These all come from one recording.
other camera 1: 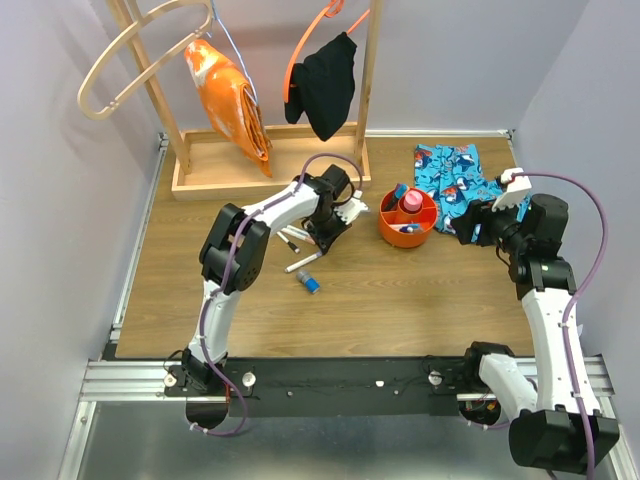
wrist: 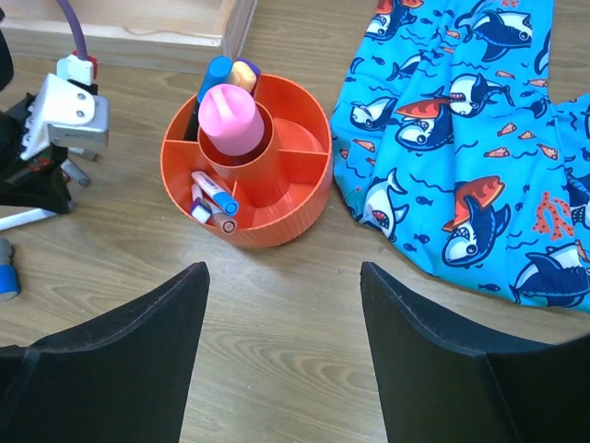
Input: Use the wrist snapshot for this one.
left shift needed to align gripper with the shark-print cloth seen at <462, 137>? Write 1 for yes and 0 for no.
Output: 0
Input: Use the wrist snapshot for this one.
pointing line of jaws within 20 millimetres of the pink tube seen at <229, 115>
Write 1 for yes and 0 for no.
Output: 0
